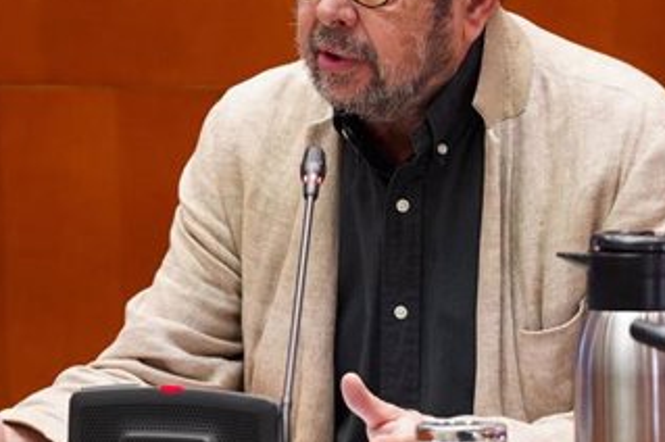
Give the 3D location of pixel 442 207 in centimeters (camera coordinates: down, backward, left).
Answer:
(-2, -571, -13)

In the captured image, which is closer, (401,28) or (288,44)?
(401,28)

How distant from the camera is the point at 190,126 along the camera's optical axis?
7.46 meters

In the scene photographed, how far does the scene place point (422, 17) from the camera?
5656mm

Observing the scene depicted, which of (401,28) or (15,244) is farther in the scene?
(15,244)

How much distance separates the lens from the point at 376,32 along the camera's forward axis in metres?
5.61

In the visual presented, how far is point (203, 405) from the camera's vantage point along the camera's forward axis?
14.8 feet

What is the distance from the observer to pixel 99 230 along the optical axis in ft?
24.7

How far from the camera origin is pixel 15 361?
7616 millimetres

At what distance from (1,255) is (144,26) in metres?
0.44

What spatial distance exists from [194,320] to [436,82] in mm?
411

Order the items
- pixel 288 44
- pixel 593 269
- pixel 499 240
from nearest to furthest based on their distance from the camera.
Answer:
pixel 593 269
pixel 499 240
pixel 288 44

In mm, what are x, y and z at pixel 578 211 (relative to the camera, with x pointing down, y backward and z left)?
(-11, -5553, -280)

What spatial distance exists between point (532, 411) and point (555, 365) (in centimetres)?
6

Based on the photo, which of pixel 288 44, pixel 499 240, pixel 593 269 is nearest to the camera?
pixel 593 269

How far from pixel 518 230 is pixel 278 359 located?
319 millimetres

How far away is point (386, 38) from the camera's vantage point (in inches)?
221

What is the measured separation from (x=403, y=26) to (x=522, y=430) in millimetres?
855

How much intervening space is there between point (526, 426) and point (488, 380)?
0.55 meters

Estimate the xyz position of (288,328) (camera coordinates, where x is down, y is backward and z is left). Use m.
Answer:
(0.12, -5.64, 0.05)

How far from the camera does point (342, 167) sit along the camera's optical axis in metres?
5.84

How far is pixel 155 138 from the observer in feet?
24.6

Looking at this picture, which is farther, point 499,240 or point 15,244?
point 15,244
